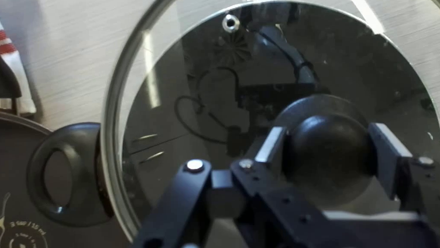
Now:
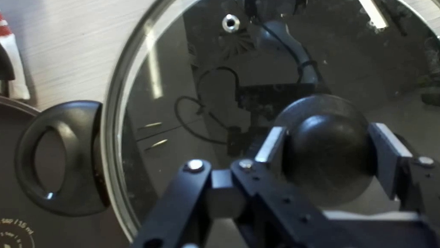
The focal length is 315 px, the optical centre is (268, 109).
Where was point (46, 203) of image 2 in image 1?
[56, 216]
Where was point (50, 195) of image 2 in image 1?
[59, 209]
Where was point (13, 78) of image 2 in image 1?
[19, 94]
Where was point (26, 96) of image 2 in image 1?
[33, 109]
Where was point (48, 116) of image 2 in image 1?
[55, 139]
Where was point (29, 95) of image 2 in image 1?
[35, 108]
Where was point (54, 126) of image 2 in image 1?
[60, 148]
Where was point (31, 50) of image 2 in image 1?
[35, 65]
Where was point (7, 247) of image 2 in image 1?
[22, 247]
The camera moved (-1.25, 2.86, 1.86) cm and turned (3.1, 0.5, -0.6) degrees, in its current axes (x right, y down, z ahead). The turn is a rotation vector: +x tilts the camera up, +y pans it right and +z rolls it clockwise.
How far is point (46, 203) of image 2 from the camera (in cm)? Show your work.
Same point in image 1: (56, 216)
Lens distortion: small
Corrected for the turn = (56, 216) rotated by (-3.1, -0.5, 0.6) degrees = (46, 234)
Shift in y = 234 − 203 = 31 px
Pixels from centre = 234 − 109 = 125 px
Depth = (focal length × move down − pixels from centre × move ahead) / shift = (315 × 2.86 − 125 × 1.86) / 31 = (900.9 − 232.5) / 31 = 668.4 / 31 = 21.6 cm
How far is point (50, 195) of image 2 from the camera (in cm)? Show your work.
Same point in image 1: (59, 209)
Lens distortion: small
Corrected for the turn = (59, 209) rotated by (-3.1, -0.5, 0.6) degrees = (50, 226)
Shift in y = 226 − 195 = 31 px
Pixels from centre = 226 − 109 = 117 px
Depth = (focal length × move down − pixels from centre × move ahead) / shift = (315 × 2.86 − 117 × 1.86) / 31 = (900.9 − 217.62) / 31 = 683.28 / 31 = 22.0 cm
